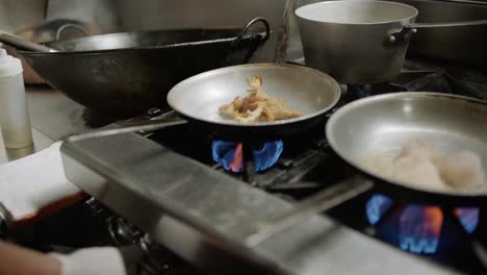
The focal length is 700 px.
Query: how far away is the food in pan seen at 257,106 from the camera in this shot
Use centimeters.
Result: 103.6 cm
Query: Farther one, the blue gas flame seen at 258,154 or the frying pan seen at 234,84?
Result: the frying pan
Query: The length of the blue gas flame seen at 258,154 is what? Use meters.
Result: 0.094 m
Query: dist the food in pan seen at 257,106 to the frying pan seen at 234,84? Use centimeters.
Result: 13.1 cm
